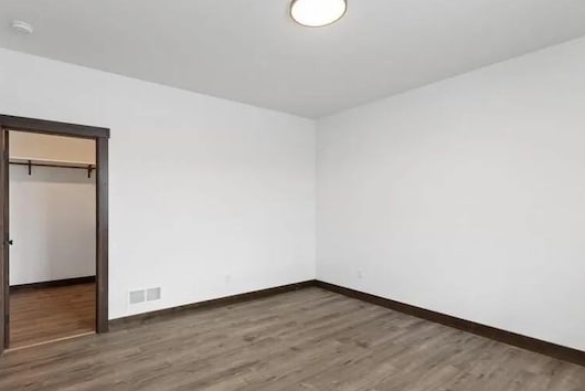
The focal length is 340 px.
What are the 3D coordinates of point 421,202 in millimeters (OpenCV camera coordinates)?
(1532, 89, 4158)

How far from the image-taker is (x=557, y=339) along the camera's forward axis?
123 inches

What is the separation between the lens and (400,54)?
3287mm

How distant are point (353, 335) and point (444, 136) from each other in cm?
242

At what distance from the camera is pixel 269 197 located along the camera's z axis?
4.99m

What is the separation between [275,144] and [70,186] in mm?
3602

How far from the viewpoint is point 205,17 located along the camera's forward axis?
2.55 meters

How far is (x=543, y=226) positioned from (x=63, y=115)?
4.71m

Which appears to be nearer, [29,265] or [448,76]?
[448,76]

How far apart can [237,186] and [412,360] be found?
9.49 ft

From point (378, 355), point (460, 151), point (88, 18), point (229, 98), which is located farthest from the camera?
point (229, 98)

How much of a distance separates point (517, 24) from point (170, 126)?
3.48m

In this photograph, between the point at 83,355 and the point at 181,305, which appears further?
the point at 181,305

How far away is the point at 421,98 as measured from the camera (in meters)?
4.18

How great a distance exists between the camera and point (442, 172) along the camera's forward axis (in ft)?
13.0

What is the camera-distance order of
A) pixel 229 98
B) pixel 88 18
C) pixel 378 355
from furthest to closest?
pixel 229 98, pixel 378 355, pixel 88 18

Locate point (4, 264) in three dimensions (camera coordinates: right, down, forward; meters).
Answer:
(-2.65, 0.64, 2.90)

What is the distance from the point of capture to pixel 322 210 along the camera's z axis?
5.43 m

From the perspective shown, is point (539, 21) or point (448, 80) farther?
point (448, 80)

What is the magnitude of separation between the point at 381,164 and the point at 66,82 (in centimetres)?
378

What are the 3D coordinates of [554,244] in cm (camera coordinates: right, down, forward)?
(233, 44, 316)

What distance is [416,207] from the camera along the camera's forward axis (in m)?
4.20

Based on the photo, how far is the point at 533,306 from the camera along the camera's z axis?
10.8ft
